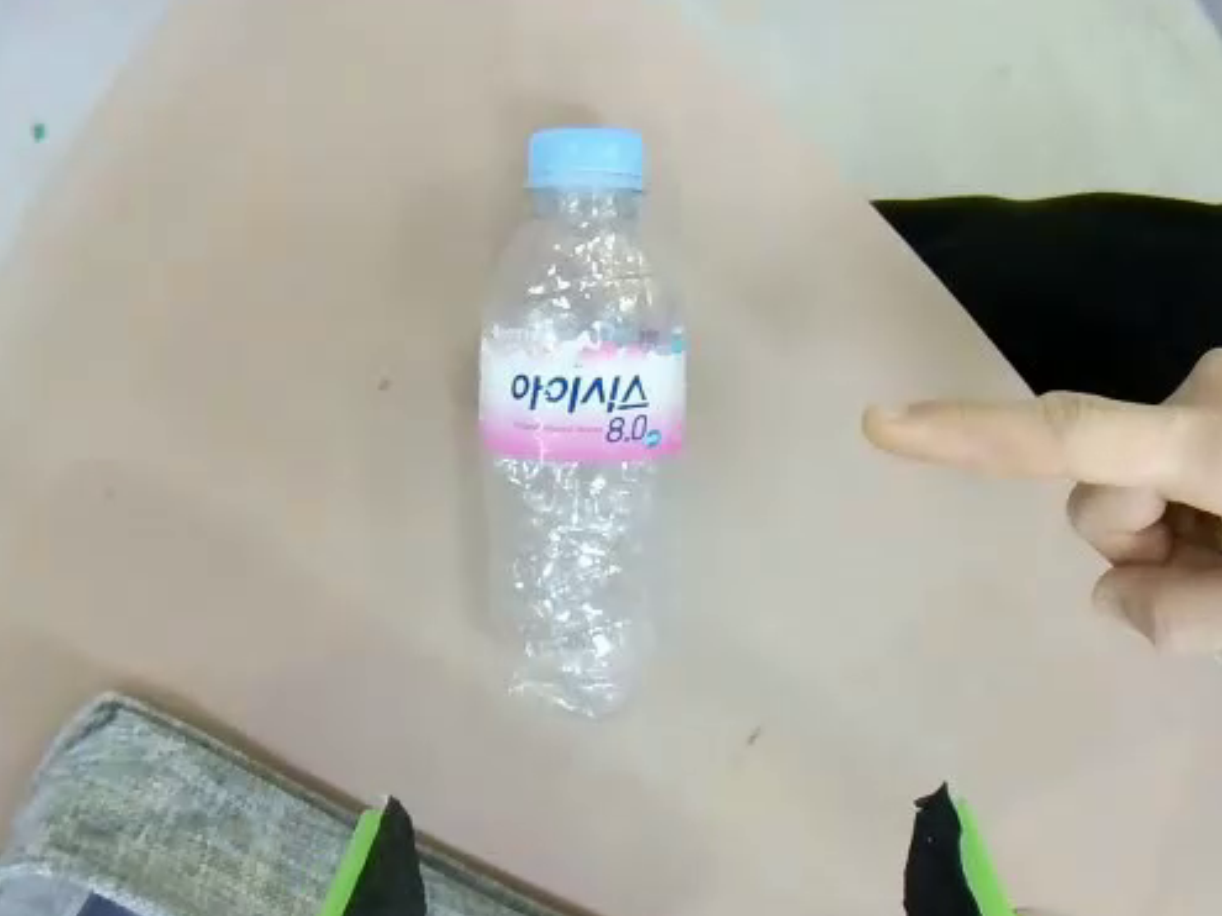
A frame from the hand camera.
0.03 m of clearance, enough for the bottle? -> No.
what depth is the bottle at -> About 0.234 m.
